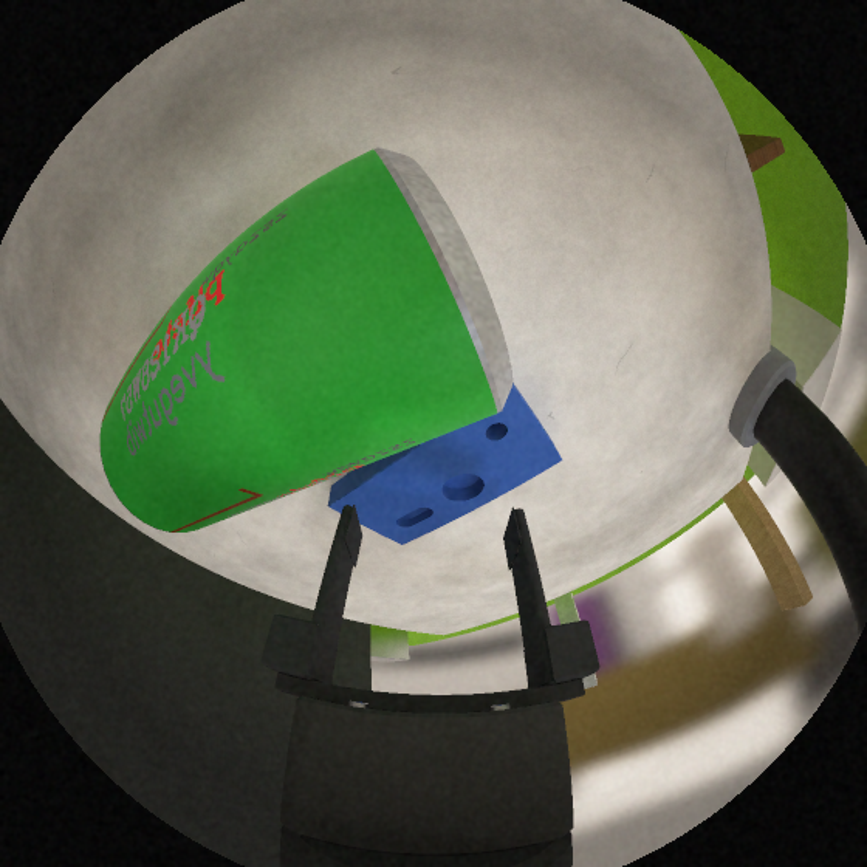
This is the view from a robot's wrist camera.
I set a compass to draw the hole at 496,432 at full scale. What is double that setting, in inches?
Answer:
~0.4 inches.
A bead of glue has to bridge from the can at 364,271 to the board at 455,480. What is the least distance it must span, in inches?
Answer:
~0.8 inches.
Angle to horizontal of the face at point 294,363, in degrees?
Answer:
~8 degrees.
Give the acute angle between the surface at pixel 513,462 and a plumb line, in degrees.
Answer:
~90 degrees.
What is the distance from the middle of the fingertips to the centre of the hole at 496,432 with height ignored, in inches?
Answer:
~1.6 inches.
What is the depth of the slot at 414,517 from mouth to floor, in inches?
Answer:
~0.2 inches.
